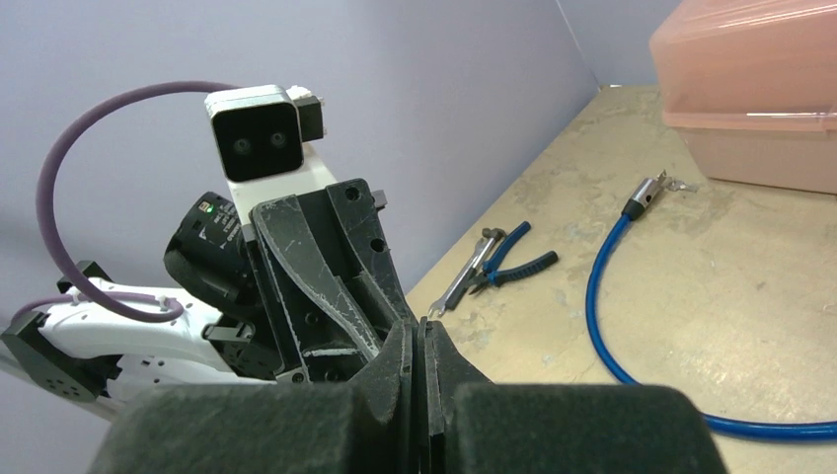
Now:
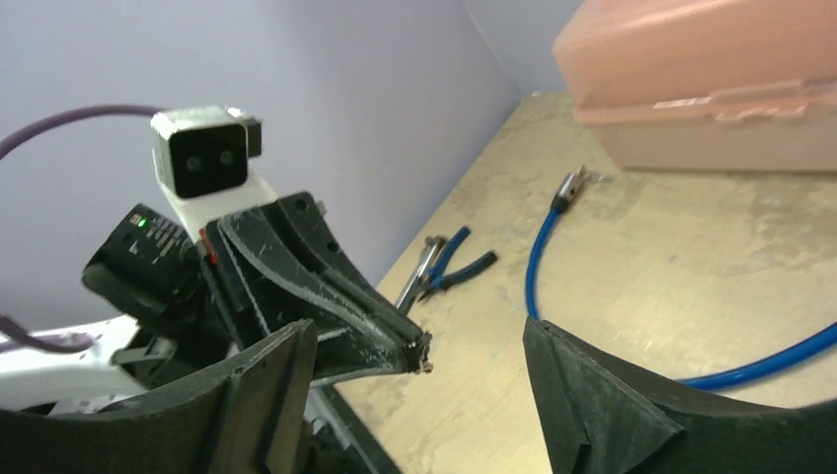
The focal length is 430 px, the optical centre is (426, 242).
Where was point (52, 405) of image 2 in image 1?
[122, 356]
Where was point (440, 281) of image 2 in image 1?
[495, 276]
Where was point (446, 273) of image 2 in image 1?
[502, 268]
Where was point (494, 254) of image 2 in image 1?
[555, 255]
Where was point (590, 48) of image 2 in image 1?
[694, 45]
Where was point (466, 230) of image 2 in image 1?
[526, 226]
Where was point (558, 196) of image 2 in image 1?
[631, 201]
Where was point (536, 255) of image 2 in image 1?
[601, 263]
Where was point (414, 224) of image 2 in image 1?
[471, 213]
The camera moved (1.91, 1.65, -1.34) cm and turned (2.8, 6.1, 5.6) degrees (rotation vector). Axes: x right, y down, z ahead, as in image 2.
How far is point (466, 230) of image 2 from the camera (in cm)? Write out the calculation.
Same point in image 1: (526, 226)
Lens distortion: small
With the camera's turn undone = (526, 226) rotated by (-2.8, -6.1, -5.6) degrees = (478, 240)
Shift in x = 478 - 466 = 12 px
Pixels from centre = 478 - 426 = 52 px
Depth = (focal length × move right - pixels from centre × move ahead) / shift = (430 × 1.91 - 52 × (-1.34)) / 12 = (821.3 - (-69.68)) / 12 = 890.98 / 12 = 74.2 cm
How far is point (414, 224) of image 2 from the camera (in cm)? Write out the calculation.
Same point in image 1: (471, 213)
Lens distortion: small
With the camera's turn undone = (471, 213) rotated by (-2.8, -6.1, -5.6) degrees = (423, 232)
Shift in x = 423 - 414 = 9 px, too small to triangulate
Estimated depth ≈ 87.0 cm
